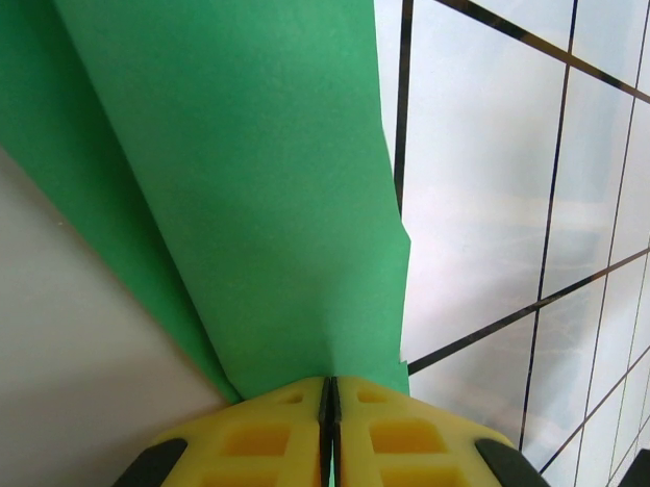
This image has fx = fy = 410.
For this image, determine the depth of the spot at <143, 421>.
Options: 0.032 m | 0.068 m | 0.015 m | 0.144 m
0.068 m
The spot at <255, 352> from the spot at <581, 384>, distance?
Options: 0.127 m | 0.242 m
0.242 m
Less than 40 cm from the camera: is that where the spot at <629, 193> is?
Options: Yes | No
Yes
